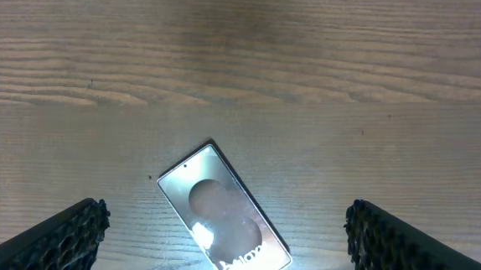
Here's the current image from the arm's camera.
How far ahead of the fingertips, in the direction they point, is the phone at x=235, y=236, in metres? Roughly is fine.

0.15 meters.

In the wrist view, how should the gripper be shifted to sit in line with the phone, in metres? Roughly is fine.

Right 0.01 meters, down 0.18 meters.

